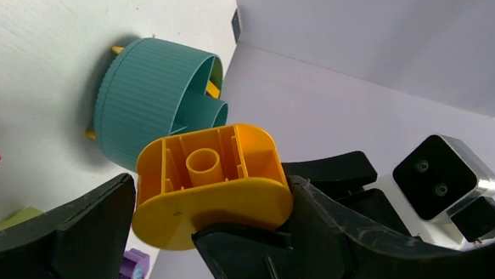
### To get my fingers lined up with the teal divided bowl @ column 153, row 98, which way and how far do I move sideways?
Left 5.5 cm.

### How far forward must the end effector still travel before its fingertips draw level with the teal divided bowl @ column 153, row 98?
13.5 cm.

